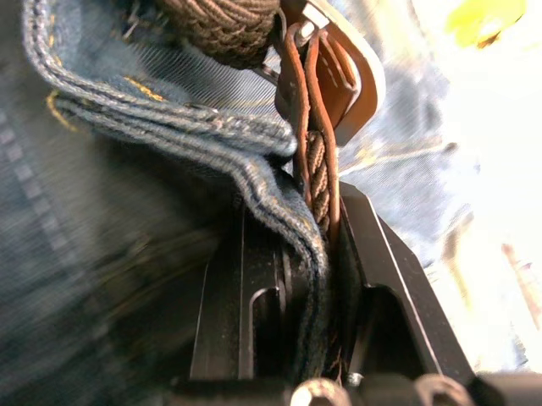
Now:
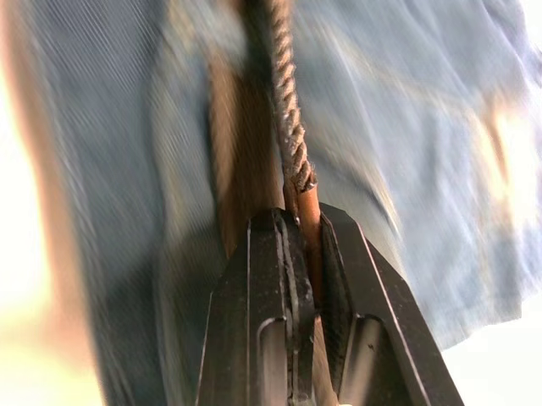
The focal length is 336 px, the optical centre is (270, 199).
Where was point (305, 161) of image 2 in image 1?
moved
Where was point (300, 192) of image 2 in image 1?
moved
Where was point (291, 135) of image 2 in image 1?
moved
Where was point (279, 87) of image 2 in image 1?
moved
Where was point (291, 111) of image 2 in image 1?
moved
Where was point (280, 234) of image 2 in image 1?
moved
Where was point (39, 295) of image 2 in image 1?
out of view
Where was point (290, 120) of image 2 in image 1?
moved
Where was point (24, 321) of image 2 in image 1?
out of view
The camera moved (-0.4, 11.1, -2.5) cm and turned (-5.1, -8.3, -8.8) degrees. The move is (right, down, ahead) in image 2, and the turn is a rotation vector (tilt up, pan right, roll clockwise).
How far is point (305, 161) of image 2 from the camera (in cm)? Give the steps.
In image 1: it moved, so can't triangulate
Estimated depth: about 8.1 cm
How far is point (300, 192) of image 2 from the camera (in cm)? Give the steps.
In image 1: it moved, so can't triangulate
Estimated depth: about 7.7 cm
